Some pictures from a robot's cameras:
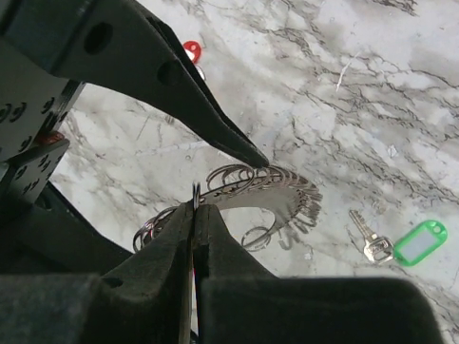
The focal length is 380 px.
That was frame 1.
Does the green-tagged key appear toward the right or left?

right

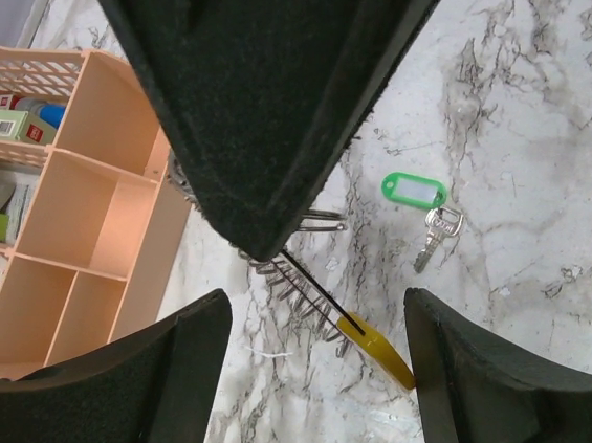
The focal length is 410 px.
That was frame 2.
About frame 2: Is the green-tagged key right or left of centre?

right

